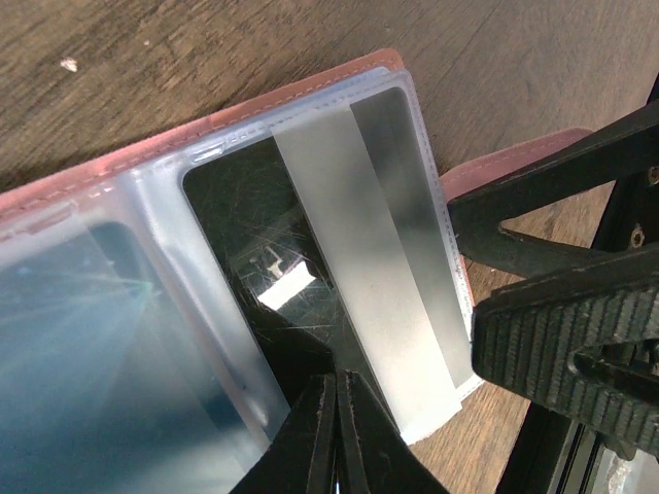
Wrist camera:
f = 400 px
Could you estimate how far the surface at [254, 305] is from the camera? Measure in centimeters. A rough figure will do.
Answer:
8
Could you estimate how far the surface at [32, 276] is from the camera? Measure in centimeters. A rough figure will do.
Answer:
6
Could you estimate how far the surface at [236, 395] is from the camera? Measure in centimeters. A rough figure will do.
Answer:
8
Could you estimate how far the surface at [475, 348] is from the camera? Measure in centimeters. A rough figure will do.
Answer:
7
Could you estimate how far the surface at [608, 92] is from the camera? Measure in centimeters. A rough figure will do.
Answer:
22
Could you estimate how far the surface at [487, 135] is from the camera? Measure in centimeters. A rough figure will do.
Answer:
15
